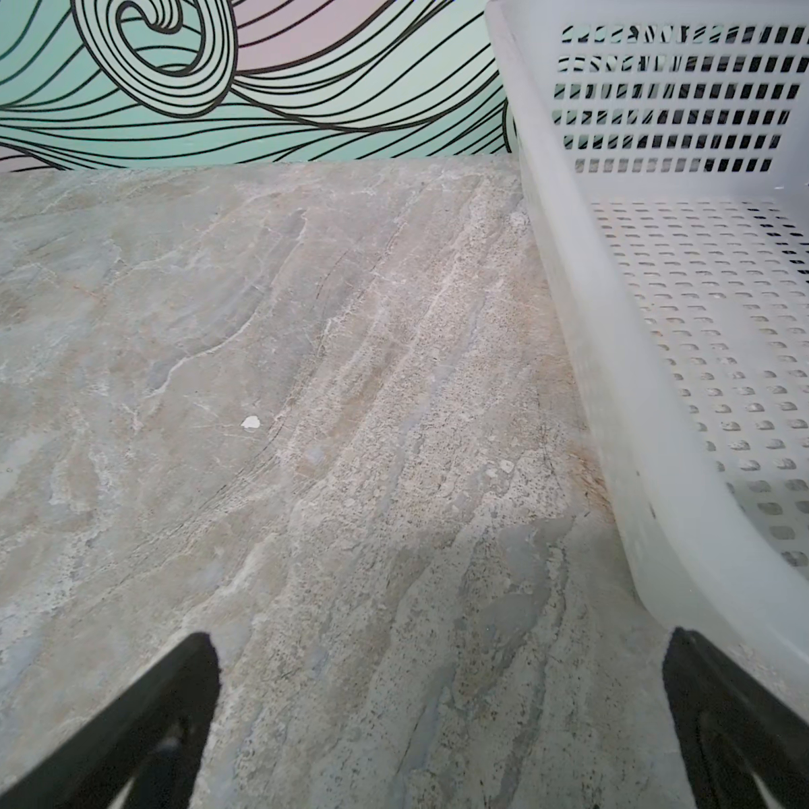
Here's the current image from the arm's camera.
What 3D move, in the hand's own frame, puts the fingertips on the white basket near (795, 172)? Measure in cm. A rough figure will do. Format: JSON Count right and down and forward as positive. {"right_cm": 26, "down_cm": -8, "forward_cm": 29}
